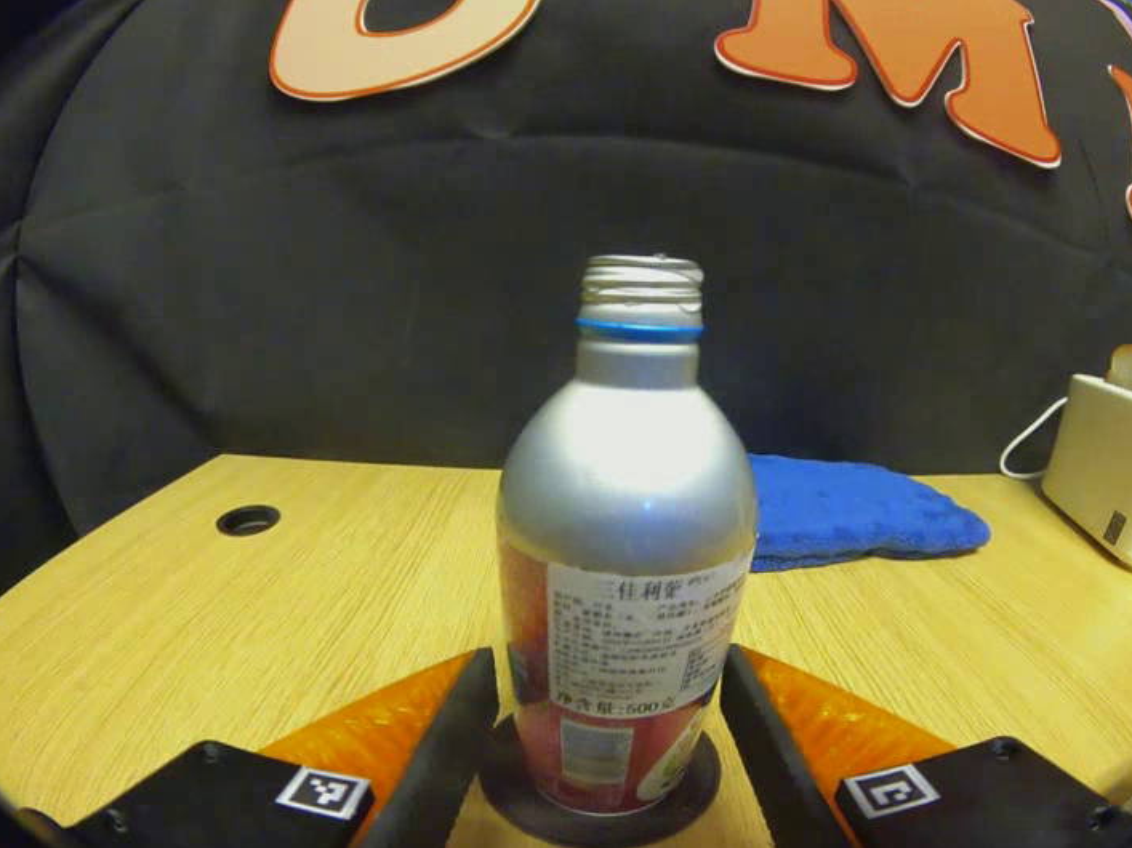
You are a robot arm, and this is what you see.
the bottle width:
5 centimeters
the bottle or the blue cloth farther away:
The blue cloth
